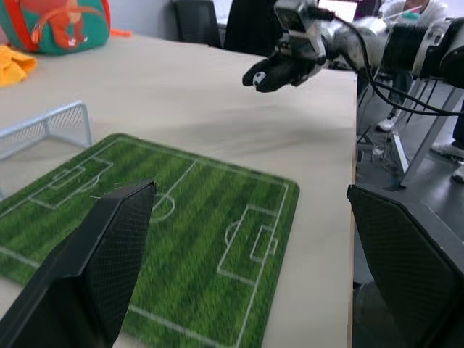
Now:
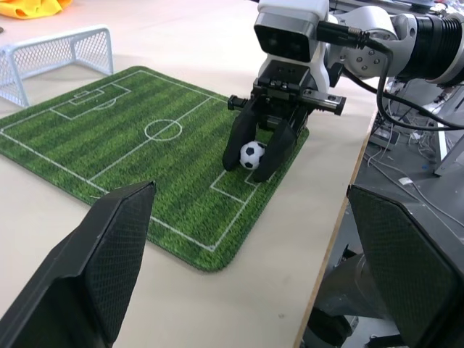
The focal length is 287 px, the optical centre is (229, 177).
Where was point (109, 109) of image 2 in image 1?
[94, 189]
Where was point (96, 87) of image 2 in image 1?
[76, 163]
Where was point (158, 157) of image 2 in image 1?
[156, 242]
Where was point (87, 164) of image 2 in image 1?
hidden
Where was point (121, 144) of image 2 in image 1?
hidden
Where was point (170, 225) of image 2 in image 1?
[184, 326]
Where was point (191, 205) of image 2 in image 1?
[201, 297]
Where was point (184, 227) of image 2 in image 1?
[199, 327]
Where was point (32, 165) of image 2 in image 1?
[17, 275]
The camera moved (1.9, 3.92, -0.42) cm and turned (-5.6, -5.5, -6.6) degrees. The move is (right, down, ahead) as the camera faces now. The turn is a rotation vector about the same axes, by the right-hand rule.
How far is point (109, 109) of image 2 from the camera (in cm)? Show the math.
In image 1: (94, 189)
Lens distortion: small
With the camera's turn undone = (94, 189) rotated by (5.6, 5.5, 6.6) degrees = (127, 148)
Shift in y = 148 - 109 = 39 px
Pixels from centre = 148 - 177 = -29 px
Depth = (focal length * move down - pixels from centre * move ahead) / shift = (287 * 3.92 - (-29) * (-0.42)) / 39 = (1125.04 - 12.18) / 39 = 1112.86 / 39 = 28.5 cm
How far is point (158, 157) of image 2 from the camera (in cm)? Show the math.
In image 1: (156, 242)
Lens distortion: small
With the camera's turn undone = (156, 242) rotated by (5.6, 5.5, 6.6) degrees = (180, 205)
Shift in y = 205 - 157 = 48 px
Pixels from centre = 205 - 177 = 28 px
Depth = (focal length * move down - pixels from centre * move ahead) / shift = (287 * 3.92 - 28 * (-0.42)) / 48 = (1125.04 - (-11.76)) / 48 = 1136.8 / 48 = 23.7 cm
